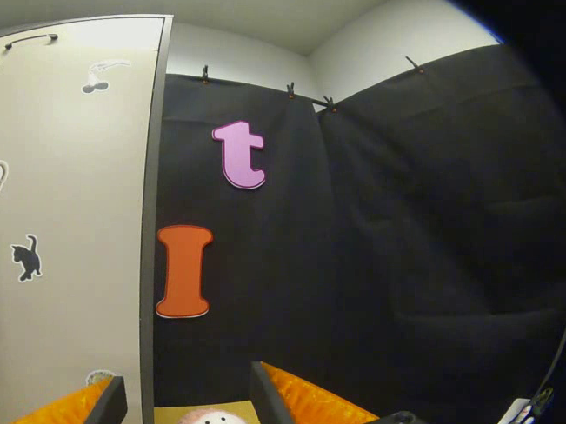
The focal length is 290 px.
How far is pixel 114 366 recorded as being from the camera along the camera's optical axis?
0.251 m

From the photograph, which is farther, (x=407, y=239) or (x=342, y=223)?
(x=342, y=223)

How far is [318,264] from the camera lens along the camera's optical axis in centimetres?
100.4

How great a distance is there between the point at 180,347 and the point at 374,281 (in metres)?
0.703

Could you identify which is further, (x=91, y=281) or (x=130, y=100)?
(x=130, y=100)

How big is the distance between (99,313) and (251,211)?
0.704m

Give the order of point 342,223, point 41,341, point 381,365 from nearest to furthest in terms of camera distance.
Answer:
point 41,341 < point 381,365 < point 342,223

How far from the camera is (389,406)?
0.726 metres

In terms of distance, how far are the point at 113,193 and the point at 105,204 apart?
0.064ft

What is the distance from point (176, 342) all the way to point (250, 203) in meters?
0.567

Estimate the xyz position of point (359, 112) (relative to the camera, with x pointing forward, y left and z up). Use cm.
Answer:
(111.2, -36.4, 48.1)

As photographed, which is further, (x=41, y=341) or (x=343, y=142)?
(x=343, y=142)

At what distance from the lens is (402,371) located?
75.8cm

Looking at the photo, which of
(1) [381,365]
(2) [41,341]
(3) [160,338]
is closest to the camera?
(2) [41,341]

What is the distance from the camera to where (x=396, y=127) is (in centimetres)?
98.3

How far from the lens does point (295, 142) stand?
3.655 ft

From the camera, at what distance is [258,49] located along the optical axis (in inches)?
59.70

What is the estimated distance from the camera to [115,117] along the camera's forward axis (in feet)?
1.047

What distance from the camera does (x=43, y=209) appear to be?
0.247 m

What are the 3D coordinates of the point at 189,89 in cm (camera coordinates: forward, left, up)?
(98.9, 32.3, 57.9)

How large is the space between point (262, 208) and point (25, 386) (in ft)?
2.847

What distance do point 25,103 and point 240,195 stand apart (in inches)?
28.72

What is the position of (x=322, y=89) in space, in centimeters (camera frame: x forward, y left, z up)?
(164.3, -32.1, 88.0)
